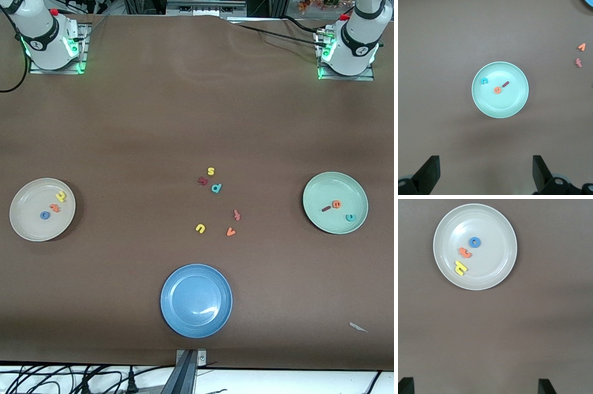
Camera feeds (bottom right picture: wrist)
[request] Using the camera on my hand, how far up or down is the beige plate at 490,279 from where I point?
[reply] 8.5 centimeters up
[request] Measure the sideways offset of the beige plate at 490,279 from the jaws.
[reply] 1.2 centimeters right
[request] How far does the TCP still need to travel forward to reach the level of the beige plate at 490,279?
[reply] 38.1 centimeters
